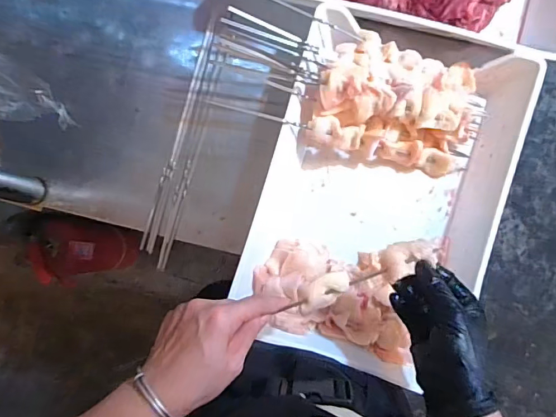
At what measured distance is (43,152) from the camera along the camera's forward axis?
1.865 ft

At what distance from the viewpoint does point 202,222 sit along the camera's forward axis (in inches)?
21.93

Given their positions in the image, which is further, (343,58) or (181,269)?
(181,269)

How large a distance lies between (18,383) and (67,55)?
3.746 ft

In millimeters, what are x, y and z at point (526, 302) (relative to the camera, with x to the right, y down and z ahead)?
(708, 270, 1257)

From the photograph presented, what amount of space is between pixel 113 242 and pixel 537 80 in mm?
881

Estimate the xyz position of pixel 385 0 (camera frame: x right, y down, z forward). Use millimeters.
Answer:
(127, -248, 538)

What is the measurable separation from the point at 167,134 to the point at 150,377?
0.326 m

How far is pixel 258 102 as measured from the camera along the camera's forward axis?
0.572m

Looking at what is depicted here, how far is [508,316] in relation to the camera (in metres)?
1.244

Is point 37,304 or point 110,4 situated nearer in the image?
point 110,4

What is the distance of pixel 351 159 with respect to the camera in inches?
21.55

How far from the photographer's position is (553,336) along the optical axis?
126.3 centimetres

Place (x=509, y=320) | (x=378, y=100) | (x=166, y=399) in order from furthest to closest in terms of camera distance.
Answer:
(x=509, y=320), (x=378, y=100), (x=166, y=399)

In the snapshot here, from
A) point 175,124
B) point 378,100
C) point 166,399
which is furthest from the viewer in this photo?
point 175,124

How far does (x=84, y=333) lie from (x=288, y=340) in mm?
1082

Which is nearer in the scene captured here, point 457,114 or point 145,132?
point 457,114

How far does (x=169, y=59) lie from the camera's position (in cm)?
57.6

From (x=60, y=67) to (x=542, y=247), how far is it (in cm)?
128.7

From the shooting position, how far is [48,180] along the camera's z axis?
56.8cm

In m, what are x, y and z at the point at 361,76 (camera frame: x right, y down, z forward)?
(0.090, -0.143, 0.487)

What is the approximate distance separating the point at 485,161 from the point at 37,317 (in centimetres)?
128.3

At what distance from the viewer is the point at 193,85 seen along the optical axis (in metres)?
0.570
